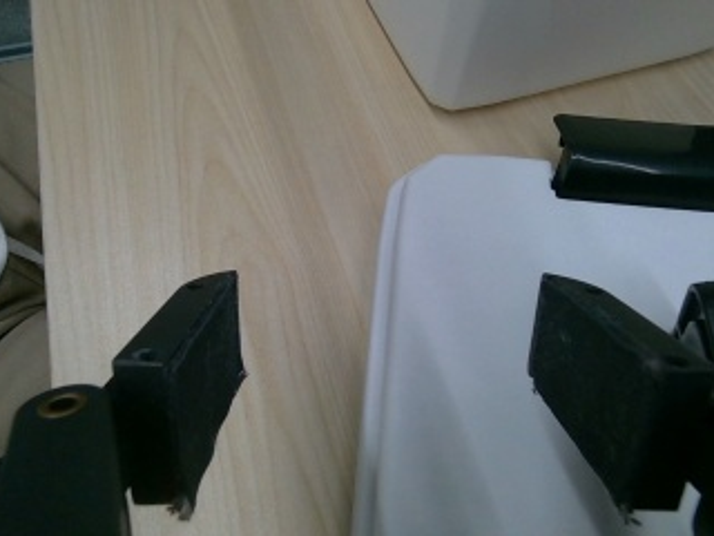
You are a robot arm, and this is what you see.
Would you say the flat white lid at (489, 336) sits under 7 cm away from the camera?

No.

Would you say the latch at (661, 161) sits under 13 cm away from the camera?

No.

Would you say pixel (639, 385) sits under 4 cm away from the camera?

No.

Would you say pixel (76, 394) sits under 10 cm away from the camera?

Yes.

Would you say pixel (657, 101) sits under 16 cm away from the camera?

No.

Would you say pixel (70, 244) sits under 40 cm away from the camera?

Yes.

